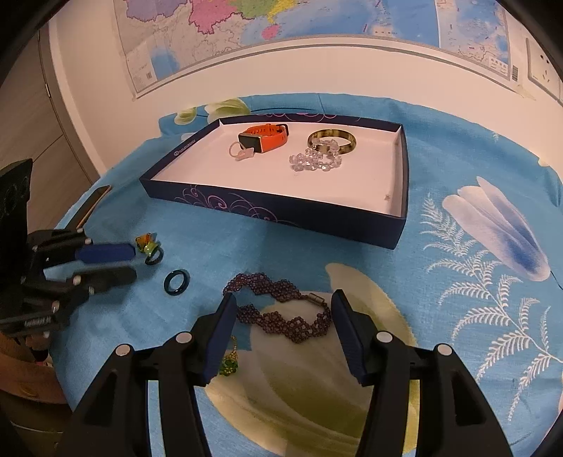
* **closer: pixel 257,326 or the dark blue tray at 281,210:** pixel 257,326
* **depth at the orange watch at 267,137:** 10 in
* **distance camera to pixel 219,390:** 4 in
